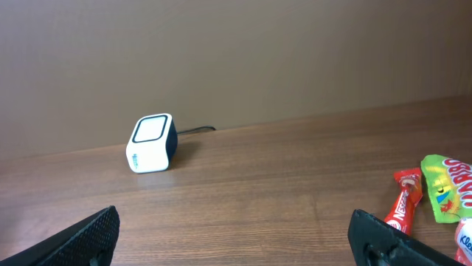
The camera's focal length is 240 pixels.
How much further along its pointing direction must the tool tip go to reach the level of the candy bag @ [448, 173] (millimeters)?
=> 202
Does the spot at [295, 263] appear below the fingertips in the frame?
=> yes
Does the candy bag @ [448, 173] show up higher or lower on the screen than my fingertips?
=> higher
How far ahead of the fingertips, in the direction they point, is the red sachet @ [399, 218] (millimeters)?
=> 142
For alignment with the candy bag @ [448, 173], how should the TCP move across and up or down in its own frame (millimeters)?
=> right by 291, down by 114
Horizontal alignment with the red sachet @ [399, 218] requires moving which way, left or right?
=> right
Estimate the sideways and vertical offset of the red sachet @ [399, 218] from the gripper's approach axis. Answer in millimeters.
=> right by 195, down by 137
